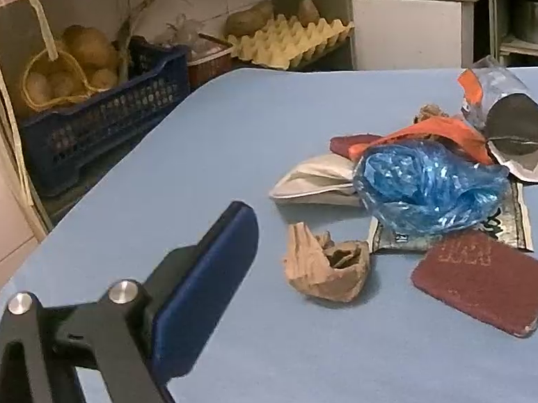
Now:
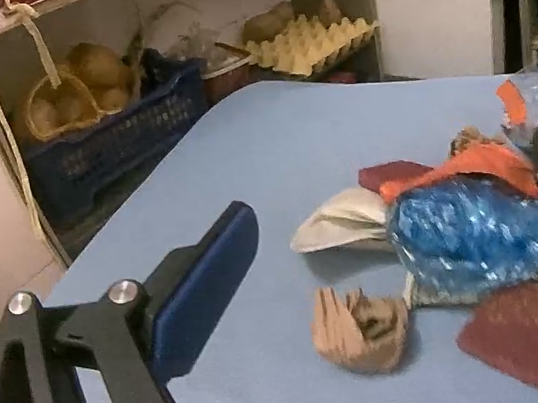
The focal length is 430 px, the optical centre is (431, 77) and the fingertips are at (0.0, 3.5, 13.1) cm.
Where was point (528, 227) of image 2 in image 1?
[477, 181]
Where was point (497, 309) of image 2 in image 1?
[447, 251]
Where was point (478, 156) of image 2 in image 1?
[436, 125]
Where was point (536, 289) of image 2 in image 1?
[483, 238]
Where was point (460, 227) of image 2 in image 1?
[417, 176]
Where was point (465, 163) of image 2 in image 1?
[424, 127]
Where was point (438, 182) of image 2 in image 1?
[399, 139]
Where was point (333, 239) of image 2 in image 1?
[307, 191]
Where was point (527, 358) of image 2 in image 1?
[472, 293]
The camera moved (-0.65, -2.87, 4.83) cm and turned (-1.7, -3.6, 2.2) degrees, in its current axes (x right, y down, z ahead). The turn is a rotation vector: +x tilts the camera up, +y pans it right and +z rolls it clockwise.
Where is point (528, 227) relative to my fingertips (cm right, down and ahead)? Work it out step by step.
In image 1: (477, 181)
Lens distortion: too large to triangulate
Estimated depth ~ 25.0 cm
Right of the camera ~ 6.0 cm
Down from the camera ~ 9.3 cm
Offset = (right, down, depth) - fingertips = (6.0, 9.3, 25.0) - (0.0, 3.5, 13.1) = (6.0, 5.8, 11.9) cm
Between the fingers? no
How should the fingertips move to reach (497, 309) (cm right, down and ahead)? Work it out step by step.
In image 1: (447, 251)
Lens distortion: too large to triangulate
Estimated depth ~ 21.9 cm
Right of the camera ~ 3.8 cm
Down from the camera ~ 13.4 cm
Offset = (right, down, depth) - fingertips = (3.8, 13.4, 21.9) - (0.0, 3.5, 13.1) = (3.8, 9.9, 8.8) cm
Between the fingers? no
